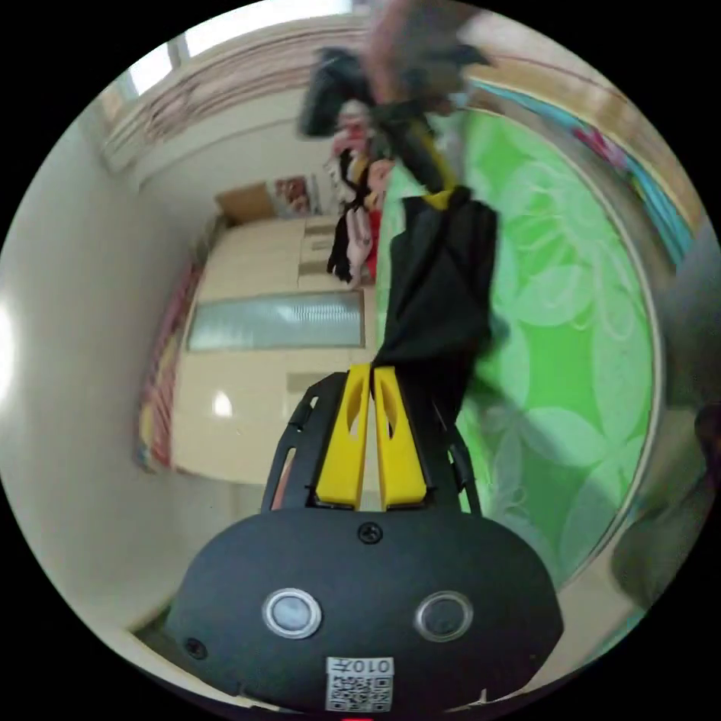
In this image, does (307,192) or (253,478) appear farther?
(307,192)

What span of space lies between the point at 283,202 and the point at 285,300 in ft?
3.78

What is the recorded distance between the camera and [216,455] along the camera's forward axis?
1216 millimetres

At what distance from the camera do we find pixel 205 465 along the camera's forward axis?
118.9cm

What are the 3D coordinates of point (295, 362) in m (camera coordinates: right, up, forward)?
(-0.443, -0.014, 1.420)

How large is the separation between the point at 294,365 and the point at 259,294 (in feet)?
2.24

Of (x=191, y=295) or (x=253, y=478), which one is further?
(x=191, y=295)

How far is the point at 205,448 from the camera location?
4.028 ft

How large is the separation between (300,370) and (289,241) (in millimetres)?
1190

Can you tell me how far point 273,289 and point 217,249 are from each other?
0.94m

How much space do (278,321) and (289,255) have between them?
62.2 cm

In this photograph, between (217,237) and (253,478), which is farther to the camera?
(217,237)

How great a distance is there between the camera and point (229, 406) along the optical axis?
133.0cm

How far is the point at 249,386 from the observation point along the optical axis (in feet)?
4.50

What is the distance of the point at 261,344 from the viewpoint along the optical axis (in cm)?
145.3

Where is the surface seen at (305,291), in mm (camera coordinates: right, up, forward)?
(-419, 525, 1557)

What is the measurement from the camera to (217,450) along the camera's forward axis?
4.026 feet

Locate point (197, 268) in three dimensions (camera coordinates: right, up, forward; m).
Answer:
(-1.635, 0.940, 1.662)

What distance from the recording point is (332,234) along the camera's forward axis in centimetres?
170.9

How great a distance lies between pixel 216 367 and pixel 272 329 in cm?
53.4

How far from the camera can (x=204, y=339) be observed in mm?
1470
